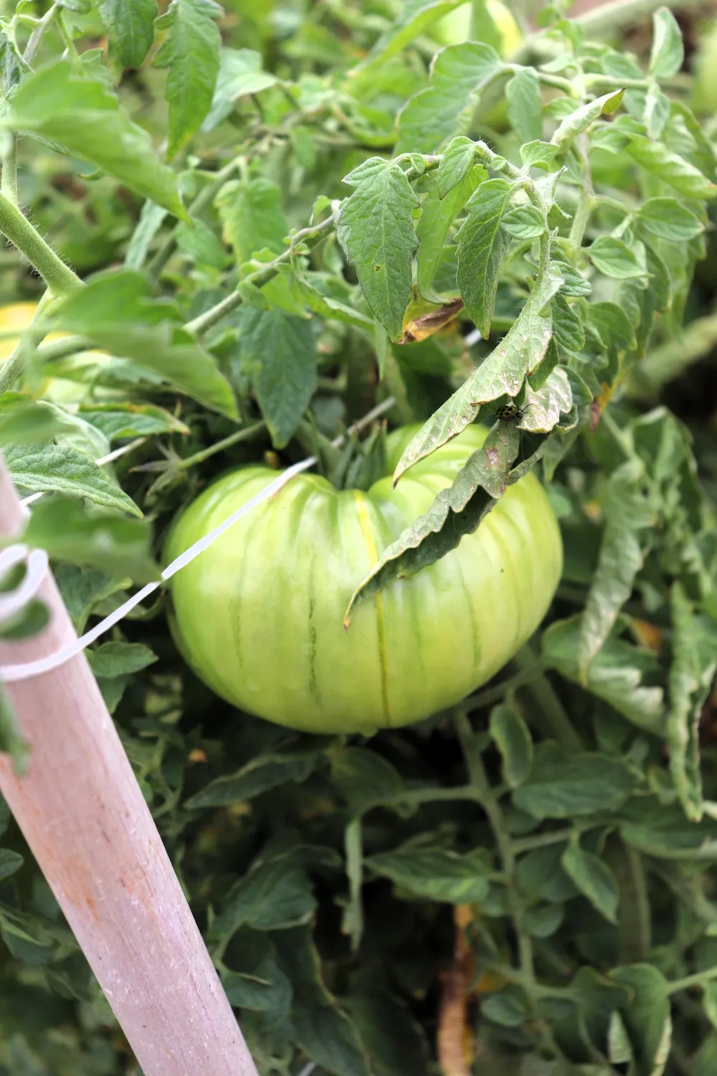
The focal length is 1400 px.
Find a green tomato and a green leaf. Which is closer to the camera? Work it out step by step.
Green tomato: at (314, 581), depth ≈ 38.1 cm
Green leaf: at (492, 372), depth ≈ 33.1 cm
Comparison: 33.1 < 38.1
Closer: green leaf
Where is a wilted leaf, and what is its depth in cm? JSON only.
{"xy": [441, 518], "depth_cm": 34.4}
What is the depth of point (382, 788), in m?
0.467
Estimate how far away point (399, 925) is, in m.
0.522
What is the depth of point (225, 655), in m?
0.391
